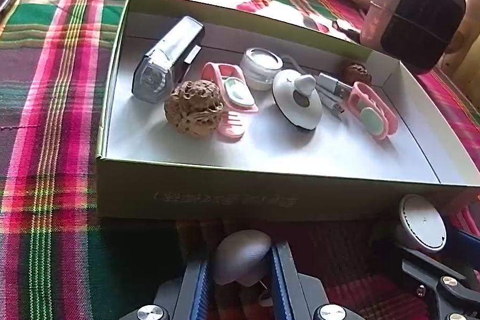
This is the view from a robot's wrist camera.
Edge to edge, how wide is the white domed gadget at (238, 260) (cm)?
1.8 cm
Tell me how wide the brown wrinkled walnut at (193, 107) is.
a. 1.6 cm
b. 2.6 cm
b
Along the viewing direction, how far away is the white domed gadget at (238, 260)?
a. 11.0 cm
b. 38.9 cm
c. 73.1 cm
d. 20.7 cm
a
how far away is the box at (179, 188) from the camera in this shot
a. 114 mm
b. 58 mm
a
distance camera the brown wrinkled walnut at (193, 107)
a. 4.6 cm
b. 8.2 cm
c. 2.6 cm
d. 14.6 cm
d
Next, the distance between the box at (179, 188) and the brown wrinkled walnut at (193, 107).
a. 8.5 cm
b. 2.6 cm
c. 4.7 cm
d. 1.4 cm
c
